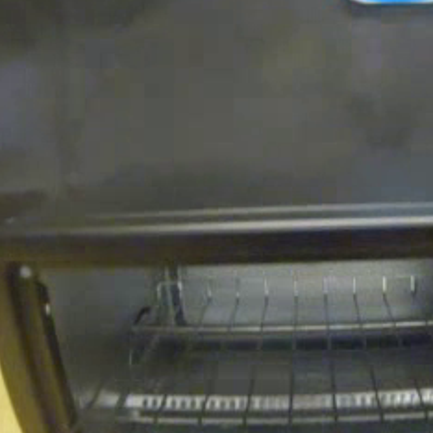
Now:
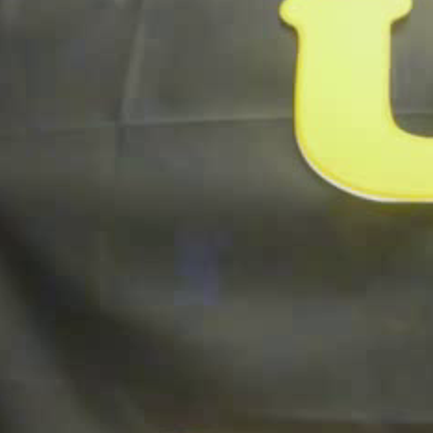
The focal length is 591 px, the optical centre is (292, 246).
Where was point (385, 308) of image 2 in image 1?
[53, 67]
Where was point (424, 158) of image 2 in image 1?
out of view
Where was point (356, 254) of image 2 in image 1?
[19, 15]
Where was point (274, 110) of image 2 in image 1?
out of view
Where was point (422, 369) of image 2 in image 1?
[99, 131]
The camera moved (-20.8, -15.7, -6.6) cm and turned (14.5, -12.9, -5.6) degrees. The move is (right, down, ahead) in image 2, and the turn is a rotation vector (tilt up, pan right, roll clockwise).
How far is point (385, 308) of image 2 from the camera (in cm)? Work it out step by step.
Match in image 1: (53, 67)
Lens distortion: too large to triangulate
Depth: about 68.5 cm
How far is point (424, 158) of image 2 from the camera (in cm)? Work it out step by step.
Match in image 1: out of view, so can't triangulate
Depth: about 67.8 cm
